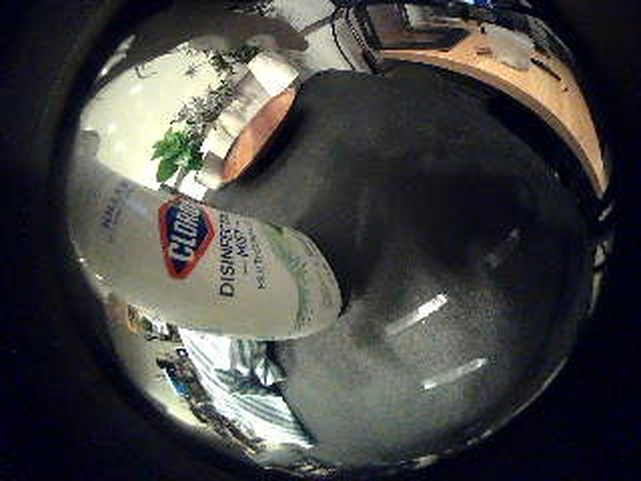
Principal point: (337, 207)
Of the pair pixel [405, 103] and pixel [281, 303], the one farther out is pixel [405, 103].
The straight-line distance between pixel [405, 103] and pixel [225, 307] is twenty-four centimetres.
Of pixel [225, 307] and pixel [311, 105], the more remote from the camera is pixel [311, 105].
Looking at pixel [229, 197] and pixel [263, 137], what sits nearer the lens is pixel [263, 137].
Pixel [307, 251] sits eleven centimetres from the camera.
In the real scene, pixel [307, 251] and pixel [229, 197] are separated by thirty-two centimetres, point to point.
